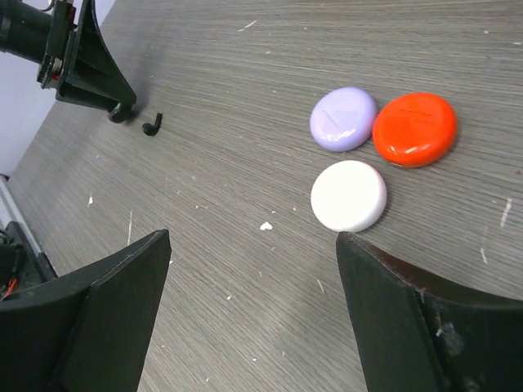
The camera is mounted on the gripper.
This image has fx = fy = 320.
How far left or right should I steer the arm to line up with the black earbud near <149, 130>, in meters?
Maybe 0.125 meters to the left.
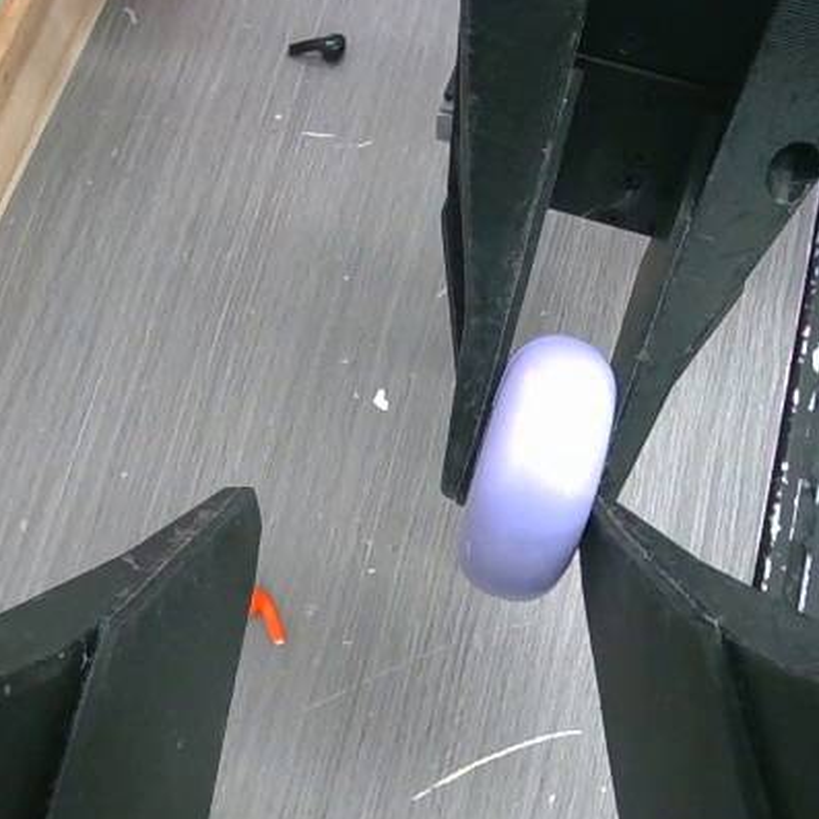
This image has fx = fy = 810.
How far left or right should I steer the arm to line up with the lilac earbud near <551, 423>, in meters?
Maybe 0.023 meters to the right.
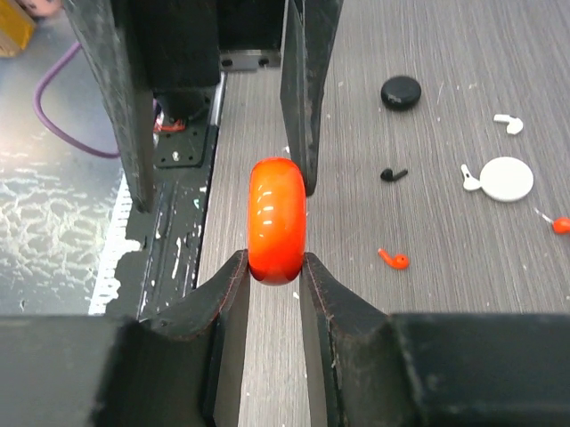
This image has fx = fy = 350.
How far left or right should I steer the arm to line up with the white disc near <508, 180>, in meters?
Maybe 0.241 meters to the right.
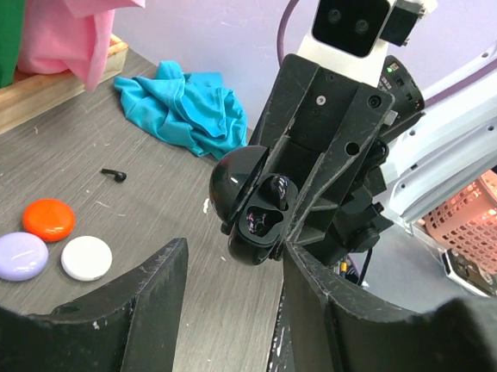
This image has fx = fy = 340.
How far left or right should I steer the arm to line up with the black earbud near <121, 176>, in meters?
Maybe 0.155 meters to the left.
